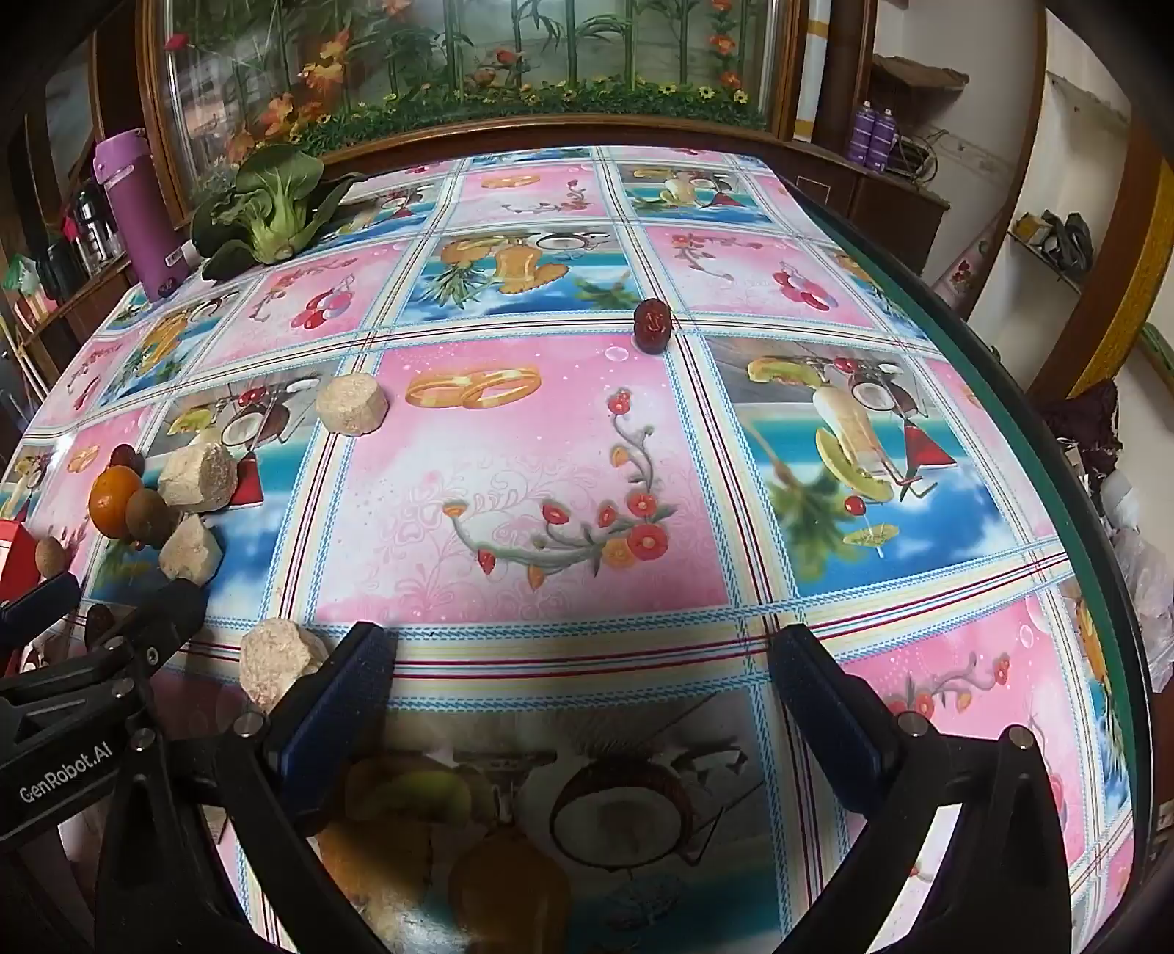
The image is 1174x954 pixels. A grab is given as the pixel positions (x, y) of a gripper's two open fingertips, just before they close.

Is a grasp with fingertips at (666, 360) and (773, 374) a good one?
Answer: No

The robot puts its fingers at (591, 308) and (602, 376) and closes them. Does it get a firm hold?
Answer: No

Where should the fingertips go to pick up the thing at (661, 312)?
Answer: [[605, 332], [694, 345]]

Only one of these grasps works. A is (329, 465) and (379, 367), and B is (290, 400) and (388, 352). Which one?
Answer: A

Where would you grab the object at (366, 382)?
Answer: [[301, 442], [409, 385]]

